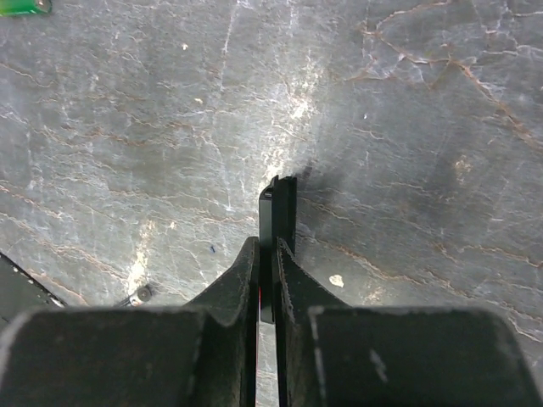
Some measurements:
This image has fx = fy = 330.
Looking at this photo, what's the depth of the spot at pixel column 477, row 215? I'd say 0.129 meters.
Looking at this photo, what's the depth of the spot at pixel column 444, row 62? I'd say 0.121 meters.
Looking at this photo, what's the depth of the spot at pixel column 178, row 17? I'd say 0.158 meters.
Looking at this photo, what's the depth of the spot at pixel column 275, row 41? I'd say 0.143 meters.
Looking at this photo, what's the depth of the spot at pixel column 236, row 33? I'd say 0.149 meters.
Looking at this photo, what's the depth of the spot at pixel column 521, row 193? I'd say 0.122 meters.
